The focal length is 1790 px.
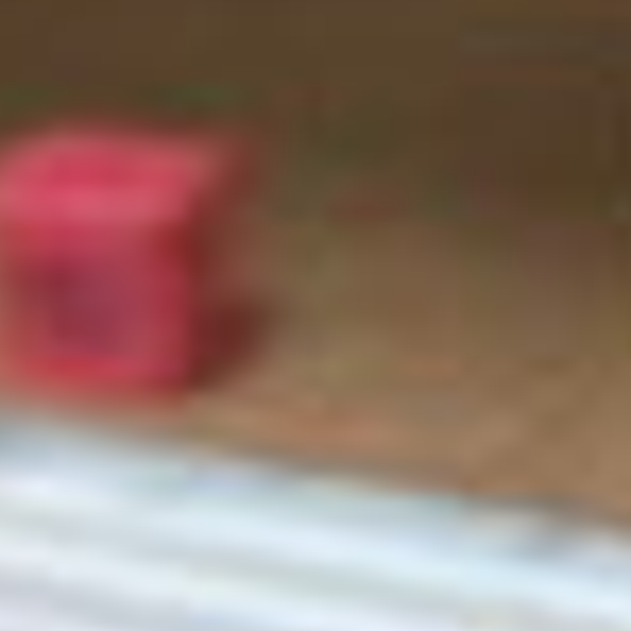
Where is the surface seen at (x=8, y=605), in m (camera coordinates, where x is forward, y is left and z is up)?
(0.164, 0.028, -0.026)

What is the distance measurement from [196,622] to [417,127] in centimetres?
34.0

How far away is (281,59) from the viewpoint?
53.3 centimetres

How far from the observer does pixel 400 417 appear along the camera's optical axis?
1.182 feet

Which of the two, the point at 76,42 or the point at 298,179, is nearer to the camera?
the point at 298,179

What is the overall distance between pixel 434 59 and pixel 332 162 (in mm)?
80

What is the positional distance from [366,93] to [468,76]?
33 mm

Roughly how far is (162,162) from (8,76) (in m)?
0.16

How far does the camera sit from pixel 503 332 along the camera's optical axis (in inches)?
15.39

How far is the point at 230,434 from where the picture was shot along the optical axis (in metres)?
0.36

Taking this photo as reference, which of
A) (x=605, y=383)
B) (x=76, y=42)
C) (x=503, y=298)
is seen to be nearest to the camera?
(x=605, y=383)

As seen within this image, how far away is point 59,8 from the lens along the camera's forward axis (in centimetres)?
57.0

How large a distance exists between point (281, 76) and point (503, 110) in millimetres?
68

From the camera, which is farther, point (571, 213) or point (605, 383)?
point (571, 213)

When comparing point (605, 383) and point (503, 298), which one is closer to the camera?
point (605, 383)

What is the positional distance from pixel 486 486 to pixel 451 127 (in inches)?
6.83

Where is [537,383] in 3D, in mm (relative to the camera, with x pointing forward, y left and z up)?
(372, -46, -14)

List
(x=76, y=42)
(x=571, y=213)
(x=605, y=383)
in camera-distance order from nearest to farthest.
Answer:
(x=605, y=383) → (x=571, y=213) → (x=76, y=42)

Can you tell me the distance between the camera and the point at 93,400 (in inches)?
14.24

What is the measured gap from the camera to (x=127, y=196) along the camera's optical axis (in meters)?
0.36

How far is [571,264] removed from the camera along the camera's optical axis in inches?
16.45

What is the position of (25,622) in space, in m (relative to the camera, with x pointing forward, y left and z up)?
(0.163, 0.026, -0.027)

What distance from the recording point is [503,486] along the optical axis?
33.8 cm
